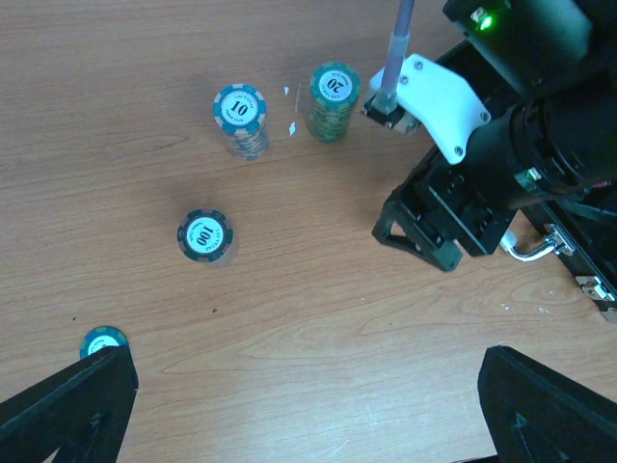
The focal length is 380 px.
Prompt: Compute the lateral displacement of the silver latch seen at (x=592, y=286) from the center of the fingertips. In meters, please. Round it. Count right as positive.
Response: 0.25

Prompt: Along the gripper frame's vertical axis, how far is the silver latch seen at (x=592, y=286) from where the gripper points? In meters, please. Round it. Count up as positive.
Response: -0.11

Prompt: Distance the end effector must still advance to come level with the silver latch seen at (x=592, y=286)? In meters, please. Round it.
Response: 0.21

